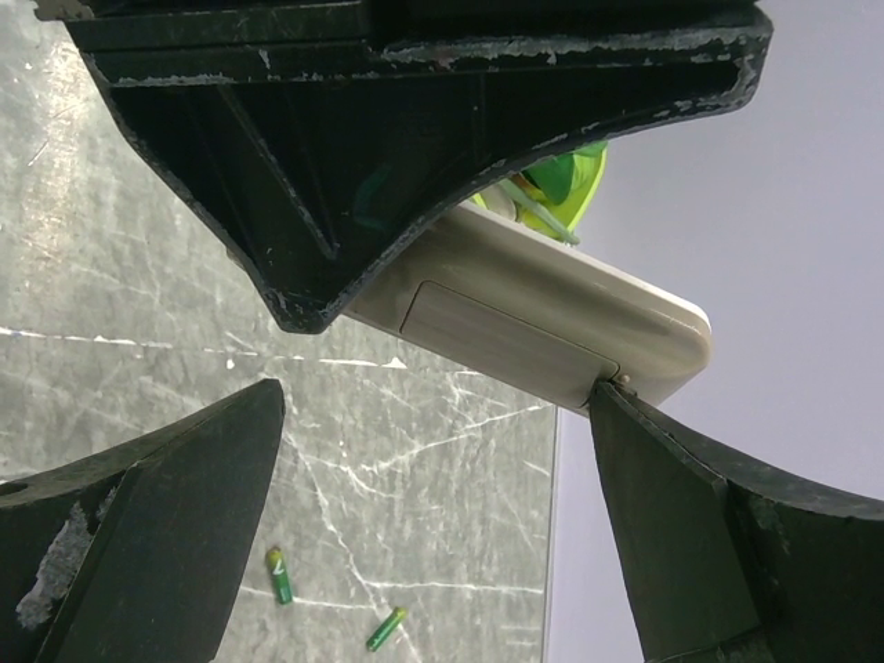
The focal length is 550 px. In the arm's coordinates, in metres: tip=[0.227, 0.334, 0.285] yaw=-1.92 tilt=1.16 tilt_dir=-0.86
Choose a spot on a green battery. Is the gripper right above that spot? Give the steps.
Green battery: pixel (278, 569)
Where the gripper would land: (114, 373)
Offset right in the image ≈ 0.115 m
Offset up in the image ≈ -0.151 m
Image right, in the arm's axes = (cos(yaw), sin(yaw)) = (cos(-1.92), sin(-1.92)) = (-0.342, -0.940)
Image up, in the arm's axes = (-sin(yaw), cos(yaw)) = (0.940, -0.342)
Move = offset right × image right + offset up × image up = 0.115 × (-0.342, -0.940) + (-0.151) × (0.940, -0.342) = (-0.181, -0.056) m
New position = tip + move = (0.227, 0.334) + (-0.181, -0.056) = (0.046, 0.278) m
Length of the move = √((-0.181)² + (-0.056)²) = 0.189 m
Lined up (within 0.02 m)? 0.189 ≥ 0.02, so no
